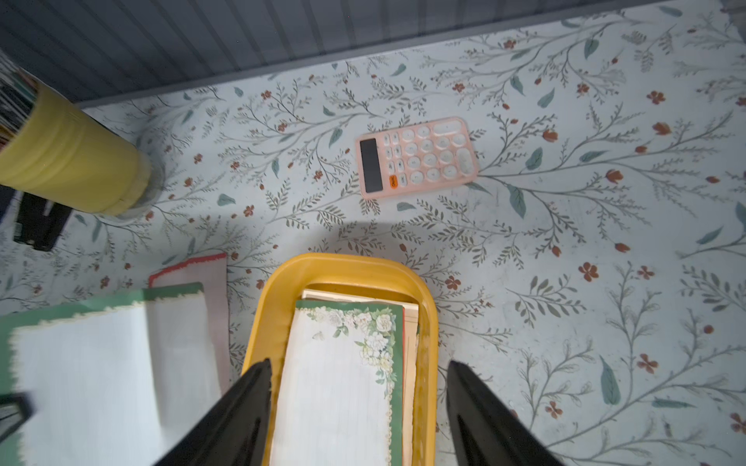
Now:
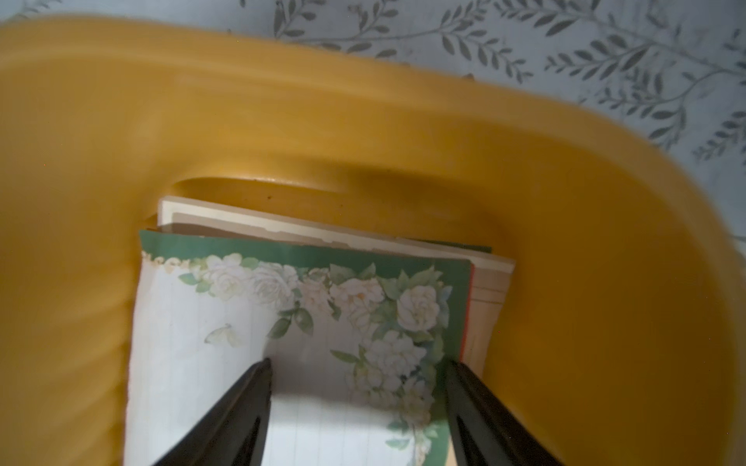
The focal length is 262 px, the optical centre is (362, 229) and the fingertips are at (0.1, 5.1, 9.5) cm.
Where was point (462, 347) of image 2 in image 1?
[404, 341]
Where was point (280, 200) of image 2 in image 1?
[338, 288]
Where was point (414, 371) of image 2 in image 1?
[384, 348]
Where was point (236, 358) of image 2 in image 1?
[322, 345]
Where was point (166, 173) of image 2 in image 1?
[304, 282]
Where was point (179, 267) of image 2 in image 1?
[307, 311]
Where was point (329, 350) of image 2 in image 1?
[354, 341]
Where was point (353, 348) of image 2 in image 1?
[362, 339]
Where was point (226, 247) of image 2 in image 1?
[321, 304]
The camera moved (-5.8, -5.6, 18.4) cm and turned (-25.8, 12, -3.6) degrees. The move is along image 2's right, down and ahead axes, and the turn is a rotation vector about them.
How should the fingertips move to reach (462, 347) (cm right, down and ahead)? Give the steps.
Match in image 1: (404, 341)
Lens distortion: small
Without the rotation = (404, 341) rotated by (25.8, -12, 3.6) degrees = (344, 217)
Disparity in y = 217 - 347 = -130 px
Pixels from centre = 217 - 229 = -12 px
Depth = (focal length * move down - pixels from centre * move ahead) / disparity = (262 * (-5.6) - (-12) * 18.4) / (-130) = (-1467.2 - (-220.8)) / (-130) = -1246.4 / (-130) = 9.6 cm
Right of the camera ~ 3.7 cm
Down from the camera ~ 4.1 cm
Offset = (right, down, depth) - fingertips = (3.7, 4.1, 9.6) - (0.1, 5.1, 9.5) = (3.6, -1.0, 0.1) cm
Would closing now pinch that exact spot? maybe
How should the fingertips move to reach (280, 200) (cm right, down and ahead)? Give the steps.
Match in image 1: (338, 288)
Lens distortion: small, but non-square pixels can throw off triangulation
Estimated depth ~ 9.5 cm
Right of the camera = (x - centre x) * depth / focal length = (280 - 362) * 9.5 / 262 = -3.0 cm
Down from the camera = (y - centre y) * depth / focal length = (200 - 229) * 9.5 / 262 = -1.1 cm
Offset = (right, down, depth) - fingertips = (-3.0, -1.1, 9.5) - (0.1, 5.1, 9.5) = (-3.1, -6.2, 0.0) cm
Would closing now pinch that exact spot? no
